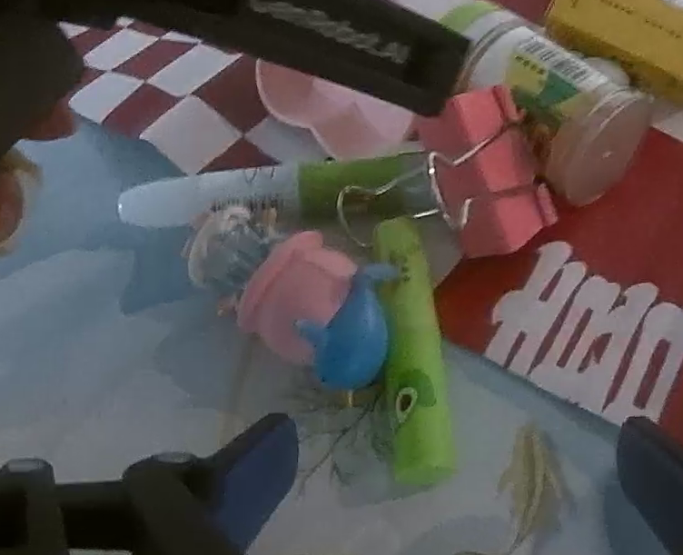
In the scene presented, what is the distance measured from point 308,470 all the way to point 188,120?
14.7cm

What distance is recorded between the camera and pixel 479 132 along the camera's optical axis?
0.676 feet

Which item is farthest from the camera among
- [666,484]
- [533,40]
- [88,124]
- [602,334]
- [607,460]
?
[88,124]

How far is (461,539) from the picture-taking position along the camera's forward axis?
0.550ft

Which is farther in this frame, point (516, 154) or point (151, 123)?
point (151, 123)

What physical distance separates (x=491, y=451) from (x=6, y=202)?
0.14m

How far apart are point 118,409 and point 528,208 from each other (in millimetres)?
145

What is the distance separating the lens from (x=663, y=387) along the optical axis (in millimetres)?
182

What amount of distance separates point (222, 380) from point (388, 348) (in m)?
0.05

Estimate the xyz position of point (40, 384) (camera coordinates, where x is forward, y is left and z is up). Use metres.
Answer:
(0.209, 0.102, -0.035)

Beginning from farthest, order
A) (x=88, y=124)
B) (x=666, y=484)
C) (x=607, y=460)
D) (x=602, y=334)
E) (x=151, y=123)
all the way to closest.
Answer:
(x=88, y=124) → (x=151, y=123) → (x=602, y=334) → (x=607, y=460) → (x=666, y=484)

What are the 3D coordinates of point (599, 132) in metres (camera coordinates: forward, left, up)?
(0.203, -0.082, 0.047)

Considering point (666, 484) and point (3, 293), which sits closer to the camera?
point (666, 484)

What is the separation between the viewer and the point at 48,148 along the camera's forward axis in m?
0.28

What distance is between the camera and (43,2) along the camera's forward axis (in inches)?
4.37

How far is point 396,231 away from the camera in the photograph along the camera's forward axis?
0.692 ft

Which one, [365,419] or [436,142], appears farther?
[436,142]

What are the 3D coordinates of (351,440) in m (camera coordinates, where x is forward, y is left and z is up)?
(0.188, -0.002, -0.046)

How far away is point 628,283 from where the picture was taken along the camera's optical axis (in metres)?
0.20

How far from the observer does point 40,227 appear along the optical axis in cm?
25.0

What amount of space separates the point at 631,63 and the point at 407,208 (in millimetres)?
113

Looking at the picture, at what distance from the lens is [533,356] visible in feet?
0.64

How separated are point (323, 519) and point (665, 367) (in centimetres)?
11.0
